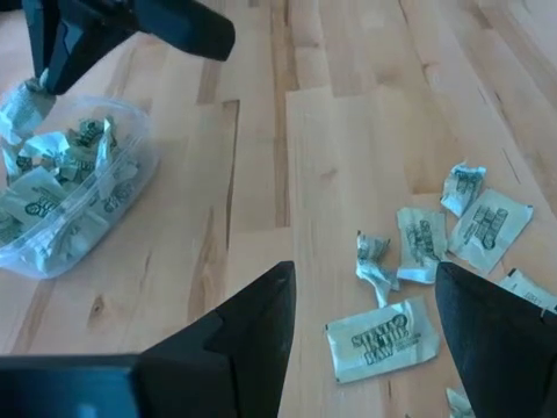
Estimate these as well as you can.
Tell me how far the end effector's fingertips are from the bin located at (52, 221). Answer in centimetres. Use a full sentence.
From the end effector fingertips to the bin located at (52, 221) it is 21.9 centimetres.
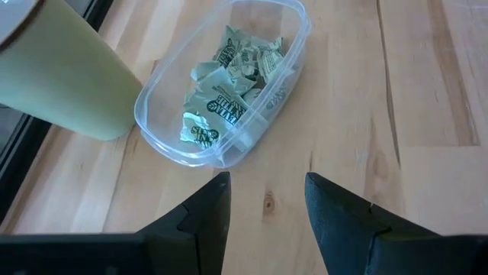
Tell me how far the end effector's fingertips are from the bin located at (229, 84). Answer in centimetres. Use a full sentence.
From the end effector fingertips to the bin located at (229, 84) it is 9.0 centimetres.
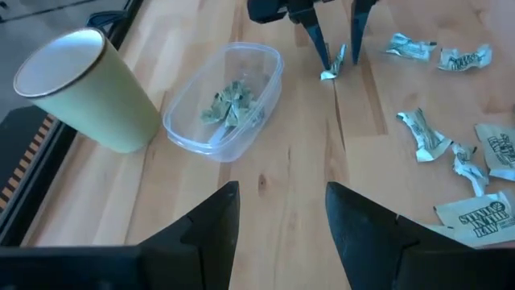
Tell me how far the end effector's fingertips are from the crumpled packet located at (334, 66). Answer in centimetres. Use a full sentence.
From the end effector fingertips to the crumpled packet located at (334, 66) it is 24.5 centimetres.
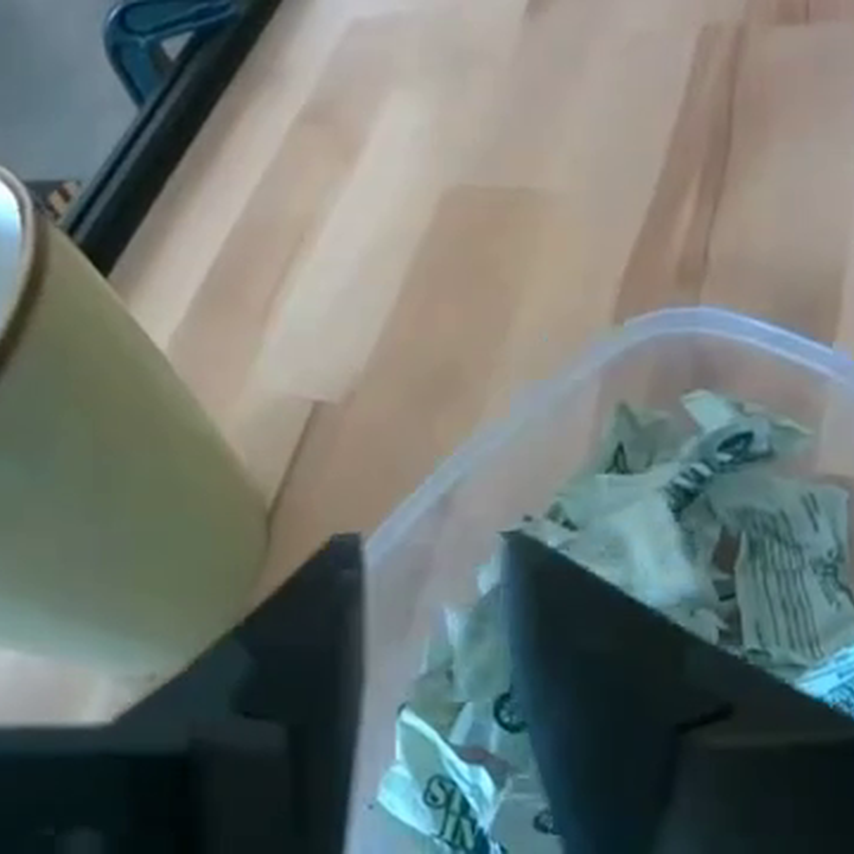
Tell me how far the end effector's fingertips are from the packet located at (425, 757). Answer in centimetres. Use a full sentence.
From the end effector fingertips to the packet located at (425, 757) it is 7.9 centimetres.
